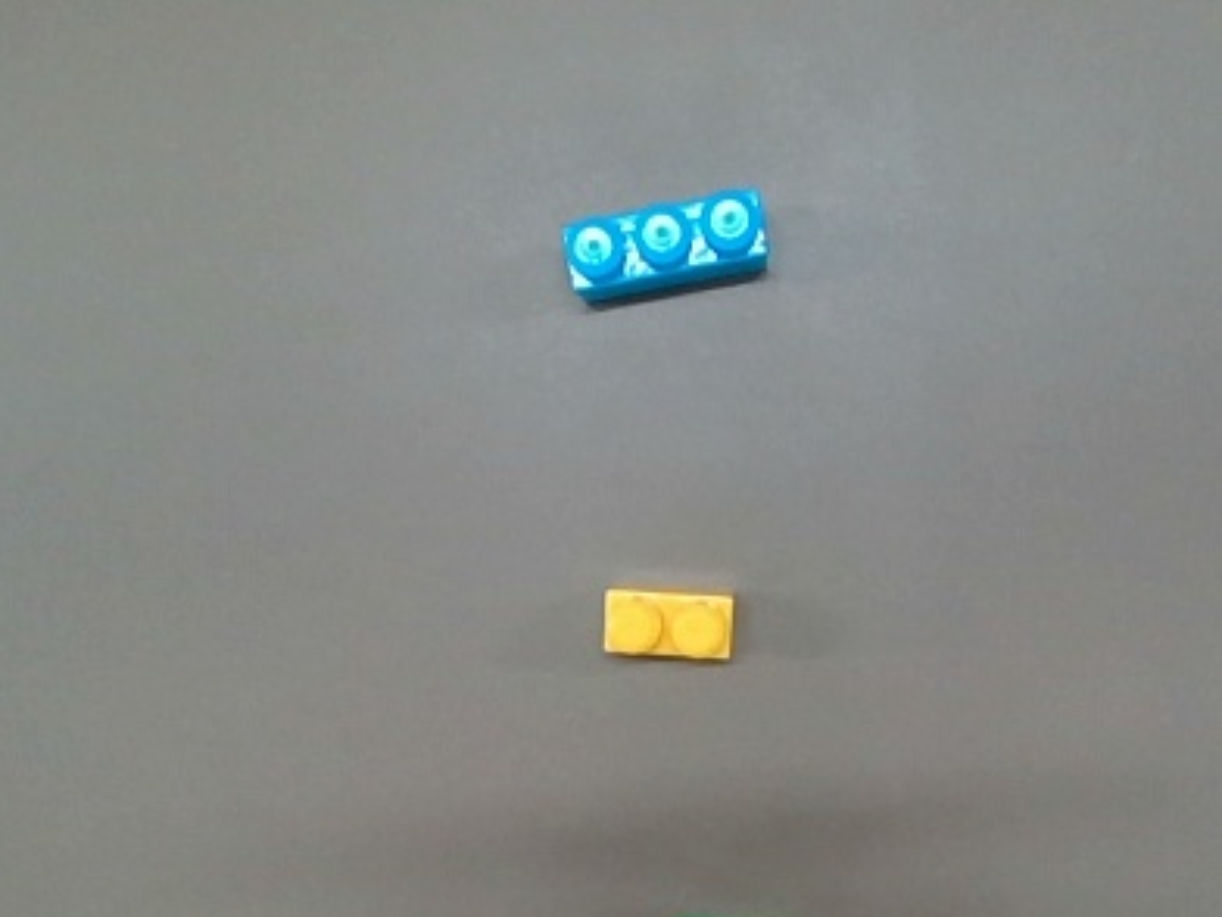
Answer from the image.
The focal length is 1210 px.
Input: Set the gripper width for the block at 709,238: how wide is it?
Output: My estimate is 1.6 inches.
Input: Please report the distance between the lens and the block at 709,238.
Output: The block at 709,238 sits about 22.3 inches away.
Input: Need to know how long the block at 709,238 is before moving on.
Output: 3.7 inches, roughly.
